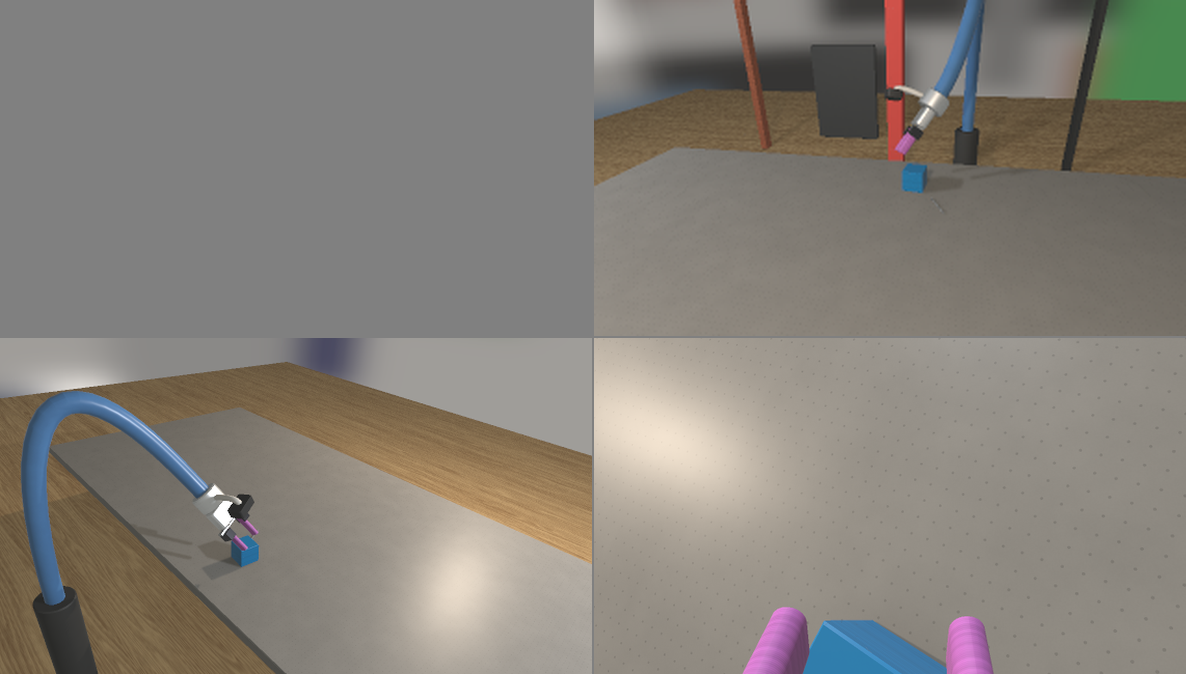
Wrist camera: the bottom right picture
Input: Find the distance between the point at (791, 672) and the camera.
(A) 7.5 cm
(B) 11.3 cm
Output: (B) 11.3 cm
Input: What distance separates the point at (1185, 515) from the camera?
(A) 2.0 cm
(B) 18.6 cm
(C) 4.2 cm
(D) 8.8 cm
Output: (B) 18.6 cm
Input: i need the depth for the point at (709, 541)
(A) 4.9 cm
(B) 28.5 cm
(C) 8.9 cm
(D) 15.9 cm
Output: (B) 28.5 cm
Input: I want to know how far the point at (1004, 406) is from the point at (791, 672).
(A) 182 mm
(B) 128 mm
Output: (A) 182 mm
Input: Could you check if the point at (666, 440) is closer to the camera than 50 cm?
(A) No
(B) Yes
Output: (B) Yes
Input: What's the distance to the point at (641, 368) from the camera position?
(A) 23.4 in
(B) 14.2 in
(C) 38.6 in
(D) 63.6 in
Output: (B) 14.2 in
